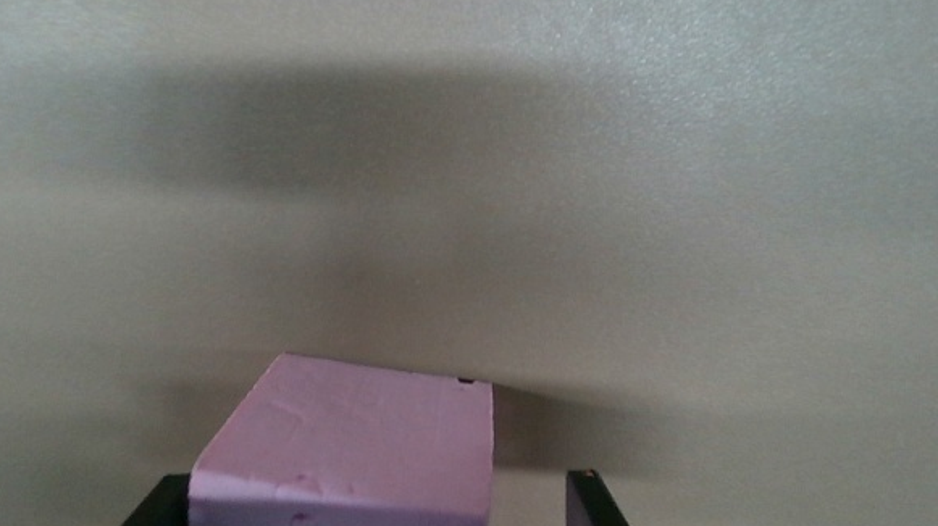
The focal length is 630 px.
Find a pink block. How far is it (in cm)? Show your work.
Position in the image: (341, 509)
Edges: (191, 495), (488, 500)
Size in pixels = √((488 - 191)² + (500 - 495)²) = 297 px
Real size ≈ 6.0 cm
Distance from the camera = focal length × real size / size in pixels = 630 × 6.0 / 297 = 12.7 cm
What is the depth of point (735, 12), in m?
0.14
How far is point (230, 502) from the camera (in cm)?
12.5
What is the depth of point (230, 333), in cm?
18.0
